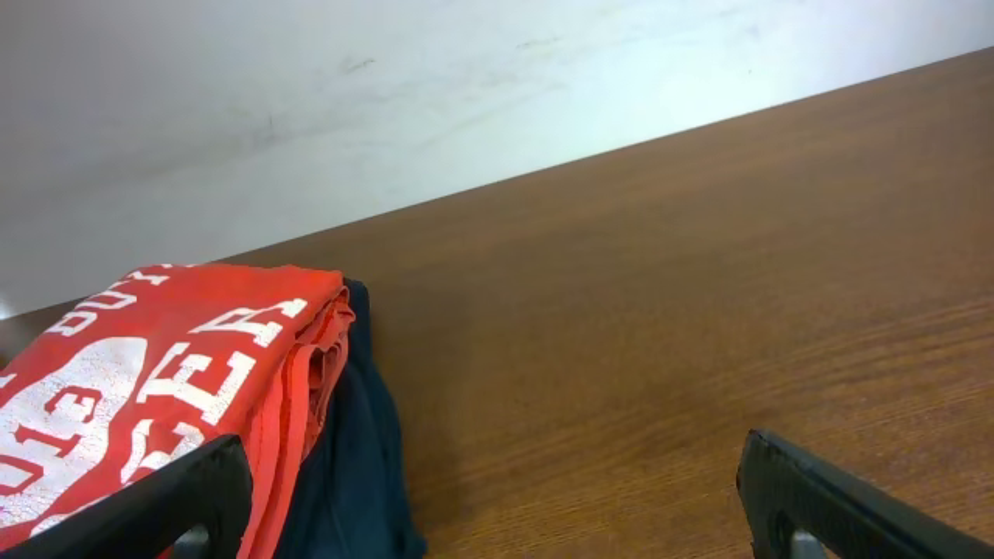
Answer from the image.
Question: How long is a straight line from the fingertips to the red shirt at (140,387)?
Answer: 0.218 m

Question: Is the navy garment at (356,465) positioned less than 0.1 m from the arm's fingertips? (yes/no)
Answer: No

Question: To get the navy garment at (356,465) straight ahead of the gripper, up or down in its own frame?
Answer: Down

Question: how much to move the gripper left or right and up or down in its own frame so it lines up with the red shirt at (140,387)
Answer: Left: 0.168 m and down: 0.076 m

